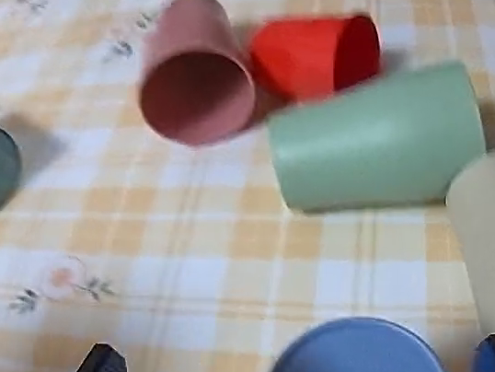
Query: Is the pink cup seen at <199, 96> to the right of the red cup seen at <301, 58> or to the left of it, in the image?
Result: left
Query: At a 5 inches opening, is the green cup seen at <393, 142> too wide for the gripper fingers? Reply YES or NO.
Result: NO
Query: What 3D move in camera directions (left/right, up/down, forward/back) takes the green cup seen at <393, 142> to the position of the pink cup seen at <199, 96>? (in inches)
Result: left 4.5, up 1.8, forward 4.2
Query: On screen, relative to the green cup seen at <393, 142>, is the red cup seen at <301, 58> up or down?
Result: up
